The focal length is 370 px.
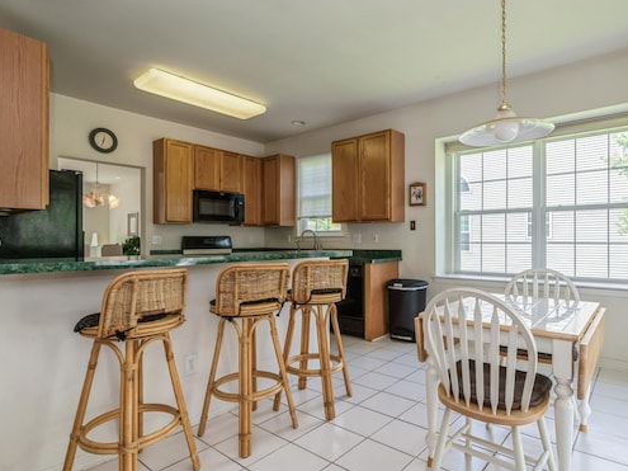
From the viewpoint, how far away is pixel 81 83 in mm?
3761

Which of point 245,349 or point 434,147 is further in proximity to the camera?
point 434,147

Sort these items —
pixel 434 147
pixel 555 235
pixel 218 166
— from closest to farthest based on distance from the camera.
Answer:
pixel 555 235 < pixel 434 147 < pixel 218 166

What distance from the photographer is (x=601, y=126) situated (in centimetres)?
313

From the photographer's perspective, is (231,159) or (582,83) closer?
(582,83)

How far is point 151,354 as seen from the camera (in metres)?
2.13

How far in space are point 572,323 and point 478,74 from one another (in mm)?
2593

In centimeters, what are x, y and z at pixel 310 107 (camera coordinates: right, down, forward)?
(-3, -150, 434)

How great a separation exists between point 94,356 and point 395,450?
60.4 inches

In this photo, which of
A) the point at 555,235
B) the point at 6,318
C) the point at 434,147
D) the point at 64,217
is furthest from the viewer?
the point at 434,147

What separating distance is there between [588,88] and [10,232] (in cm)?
465

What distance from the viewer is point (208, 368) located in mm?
2343

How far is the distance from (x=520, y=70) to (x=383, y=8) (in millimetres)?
1655

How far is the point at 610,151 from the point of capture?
10.2 ft

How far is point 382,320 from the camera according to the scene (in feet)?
13.7

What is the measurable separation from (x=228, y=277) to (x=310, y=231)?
3490mm

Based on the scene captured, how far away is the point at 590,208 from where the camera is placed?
3.20 meters

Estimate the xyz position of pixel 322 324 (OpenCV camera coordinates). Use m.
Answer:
(0.07, 0.60, 2.47)

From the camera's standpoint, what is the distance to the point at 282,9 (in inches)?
98.5

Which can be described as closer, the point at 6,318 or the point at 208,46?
the point at 6,318

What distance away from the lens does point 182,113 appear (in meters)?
4.61

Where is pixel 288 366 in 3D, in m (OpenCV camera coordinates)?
(-0.17, 0.91, 2.59)

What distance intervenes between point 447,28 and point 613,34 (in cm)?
130
